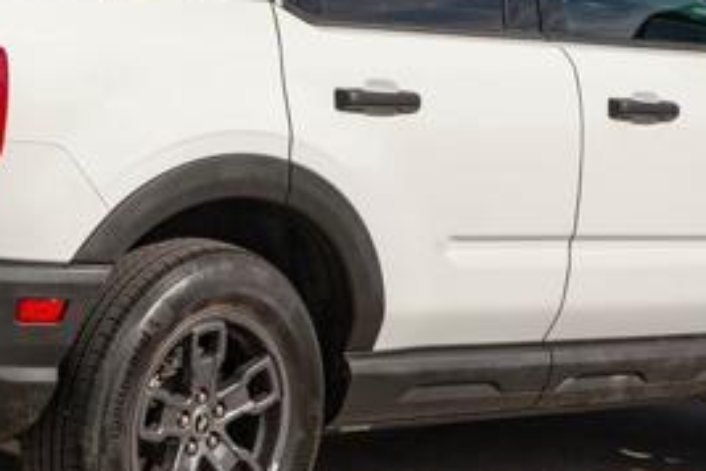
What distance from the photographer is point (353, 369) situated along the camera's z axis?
6.17 metres

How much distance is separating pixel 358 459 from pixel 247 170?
1982 mm

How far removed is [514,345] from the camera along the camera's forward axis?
6574mm

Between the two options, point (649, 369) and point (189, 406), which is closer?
point (189, 406)

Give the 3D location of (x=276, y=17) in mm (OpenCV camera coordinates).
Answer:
(-175, -499, 5883)

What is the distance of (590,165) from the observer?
260 inches

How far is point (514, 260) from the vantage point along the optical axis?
6468 millimetres

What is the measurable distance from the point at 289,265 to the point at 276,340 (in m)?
0.32

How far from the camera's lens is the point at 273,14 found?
5882mm

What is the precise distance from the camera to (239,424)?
5975 millimetres

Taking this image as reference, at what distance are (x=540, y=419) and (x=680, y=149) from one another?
178cm

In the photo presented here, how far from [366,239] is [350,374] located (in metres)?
0.34

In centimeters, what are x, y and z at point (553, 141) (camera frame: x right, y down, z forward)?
(50, -24, 648)

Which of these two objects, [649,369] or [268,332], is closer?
[268,332]

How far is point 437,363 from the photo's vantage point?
6.35 metres

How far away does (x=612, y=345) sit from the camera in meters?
6.84

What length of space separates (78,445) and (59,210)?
0.52 metres

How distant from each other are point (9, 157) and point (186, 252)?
1.83 feet

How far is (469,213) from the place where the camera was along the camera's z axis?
6.31 meters

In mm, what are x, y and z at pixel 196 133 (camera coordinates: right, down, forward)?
(-342, -223, 5642)
